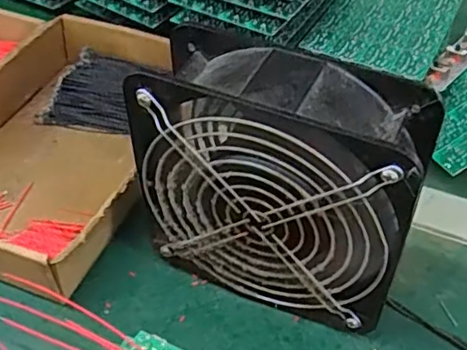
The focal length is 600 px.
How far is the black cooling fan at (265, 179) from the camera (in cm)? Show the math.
Opposite edges: (123, 97), (422, 189)
True size: about 17.7 cm
Size in the image = sqrt((422 - 123)^2 + (189 - 97)^2) = 313 px
Depth = focal length * true size / size in the image = 600 * 17.7 / 313 = 33.9 cm
